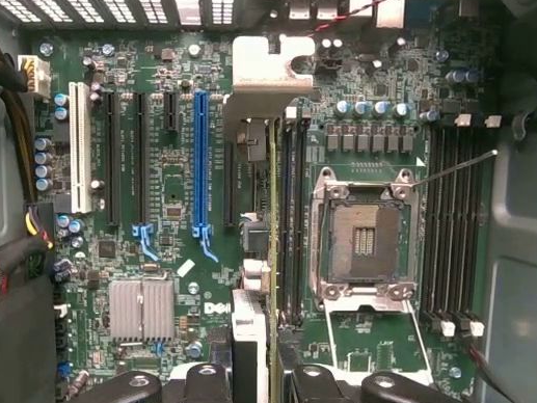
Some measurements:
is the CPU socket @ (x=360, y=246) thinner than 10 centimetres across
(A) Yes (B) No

(A) Yes

